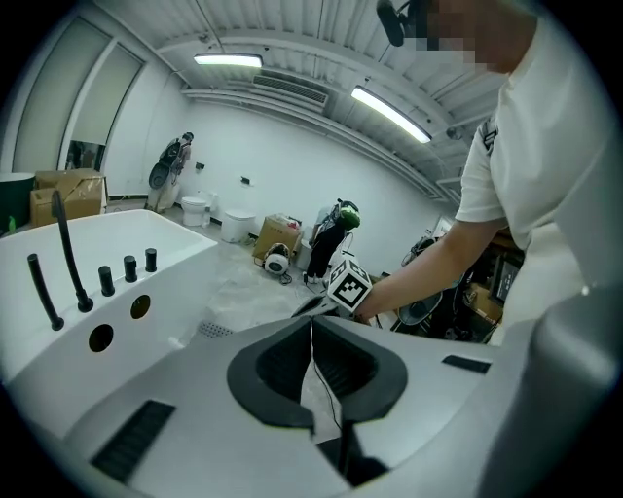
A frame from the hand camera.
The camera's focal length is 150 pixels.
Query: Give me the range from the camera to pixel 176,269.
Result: 0.52 m
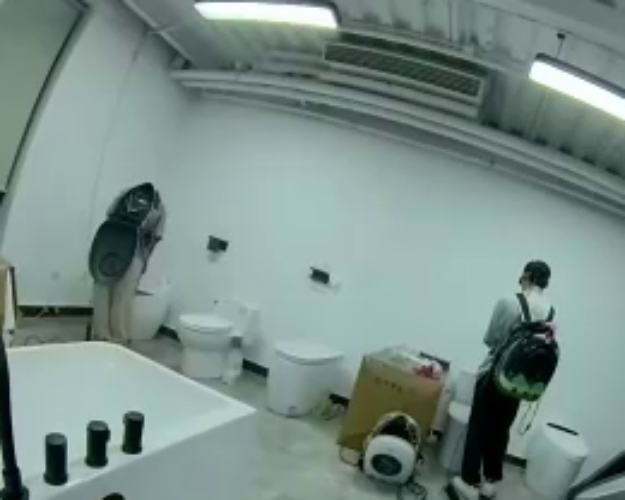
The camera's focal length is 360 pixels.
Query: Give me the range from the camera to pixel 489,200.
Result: 2.99 m
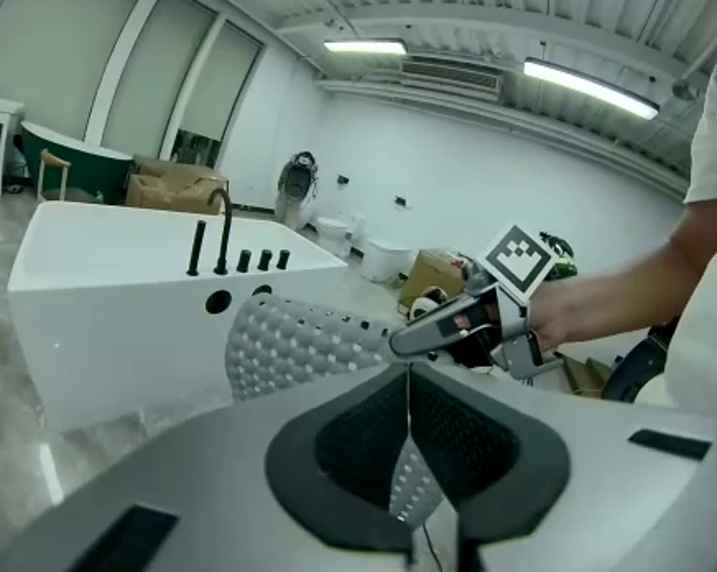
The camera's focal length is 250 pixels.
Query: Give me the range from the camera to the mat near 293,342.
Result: 0.32 m
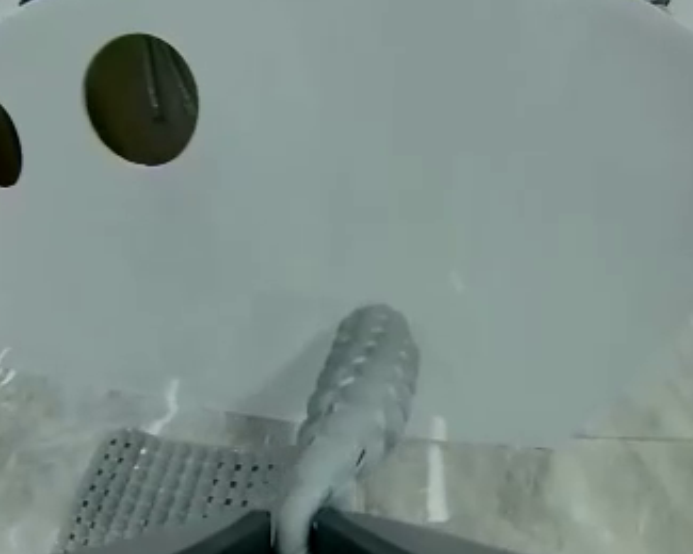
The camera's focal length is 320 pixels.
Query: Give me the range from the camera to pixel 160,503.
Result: 0.33 m
